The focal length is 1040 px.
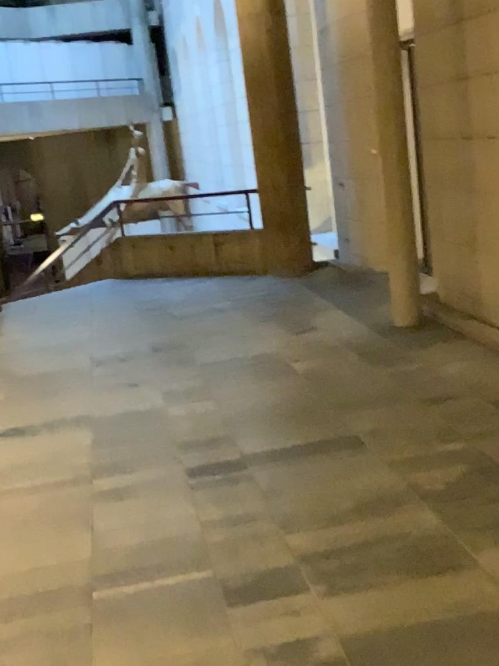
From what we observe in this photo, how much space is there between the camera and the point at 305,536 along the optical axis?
4065 mm

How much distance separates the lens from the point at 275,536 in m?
4.10

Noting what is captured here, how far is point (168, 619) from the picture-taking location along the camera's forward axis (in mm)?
3494

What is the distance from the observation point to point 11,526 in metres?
4.58

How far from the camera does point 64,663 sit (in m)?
3.27
